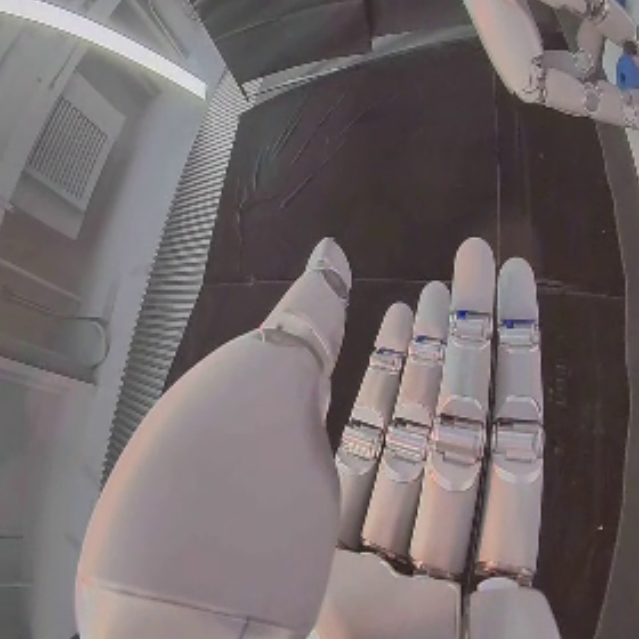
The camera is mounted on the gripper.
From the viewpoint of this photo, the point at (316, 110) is 1.14 m away.
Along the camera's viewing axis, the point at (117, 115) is 1.73 m out.
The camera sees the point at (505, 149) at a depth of 0.70 m.
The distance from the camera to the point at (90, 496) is 1.21 m.
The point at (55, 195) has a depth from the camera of 1.47 m.
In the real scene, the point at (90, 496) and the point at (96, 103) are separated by 1.94 m, point to point.
